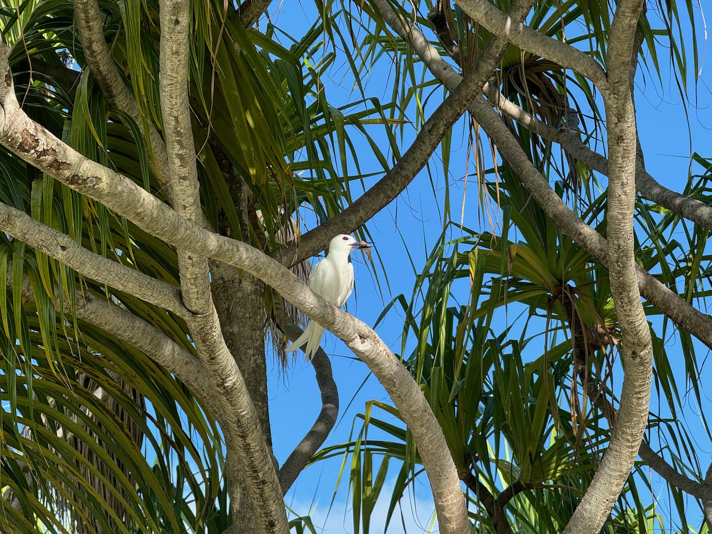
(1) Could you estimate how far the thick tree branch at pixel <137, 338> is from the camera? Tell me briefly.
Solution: Depth: 2.24 m.
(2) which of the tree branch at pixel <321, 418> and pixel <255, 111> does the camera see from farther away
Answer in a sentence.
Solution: It would be the tree branch at pixel <321, 418>.
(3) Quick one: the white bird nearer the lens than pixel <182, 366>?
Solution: no
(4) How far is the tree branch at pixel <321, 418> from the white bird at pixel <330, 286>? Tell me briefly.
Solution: Straight line: 0.35 m.
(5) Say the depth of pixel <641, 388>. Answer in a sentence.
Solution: That's 2.25 m.
